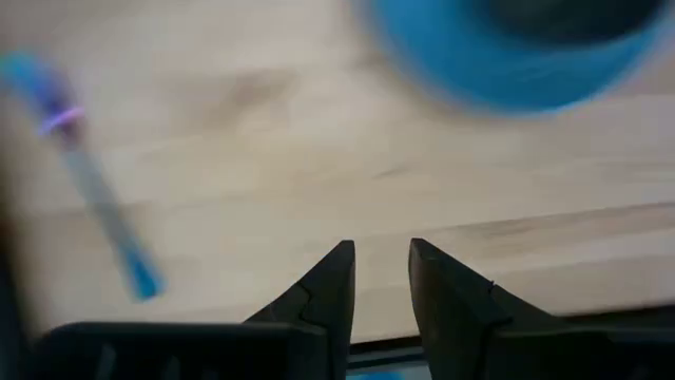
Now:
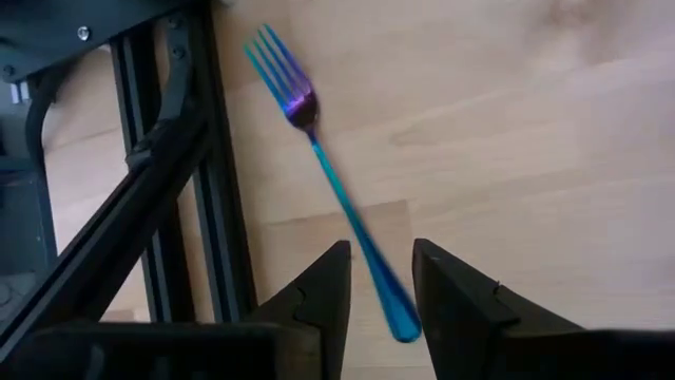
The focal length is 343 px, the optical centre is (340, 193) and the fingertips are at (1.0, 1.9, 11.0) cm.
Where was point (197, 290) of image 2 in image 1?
out of view
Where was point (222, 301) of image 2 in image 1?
out of view
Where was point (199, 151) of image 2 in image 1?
out of view
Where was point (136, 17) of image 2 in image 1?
out of view
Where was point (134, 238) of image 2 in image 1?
out of view
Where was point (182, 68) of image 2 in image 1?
out of view
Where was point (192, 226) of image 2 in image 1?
out of view
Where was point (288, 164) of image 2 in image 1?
[47, 167]
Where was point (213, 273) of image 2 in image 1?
out of view
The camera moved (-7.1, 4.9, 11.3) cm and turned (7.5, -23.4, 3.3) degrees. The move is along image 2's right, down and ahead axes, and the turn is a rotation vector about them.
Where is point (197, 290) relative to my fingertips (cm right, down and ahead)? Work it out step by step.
Match in image 1: out of view, so can't triangulate
Depth by eye ≈ 23.5 cm
Right of the camera = (x - centre x) * depth / focal length = (197 - 340) * 23.5 / 343 = -9.8 cm
Down from the camera = (y - centre y) * depth / focal length = (290 - 193) * 23.5 / 343 = 6.6 cm
Offset = (right, down, depth) - fingertips = (-9.8, 6.6, 23.5) - (1.0, 1.9, 11.0) = (-10.8, 4.7, 12.5) cm
Would closing now pinch that exact spot? no
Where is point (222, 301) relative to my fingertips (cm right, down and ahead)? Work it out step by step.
Match in image 1: out of view, so can't triangulate
Depth by eye ≈ 21.6 cm
Right of the camera = (x - centre x) * depth / focal length = (222 - 340) * 21.6 / 343 = -7.4 cm
Down from the camera = (y - centre y) * depth / focal length = (301 - 193) * 21.6 / 343 = 6.8 cm
Offset = (right, down, depth) - fingertips = (-7.4, 6.8, 21.6) - (1.0, 1.9, 11.0) = (-8.4, 4.9, 10.6) cm
Would closing now pinch that exact spot? no
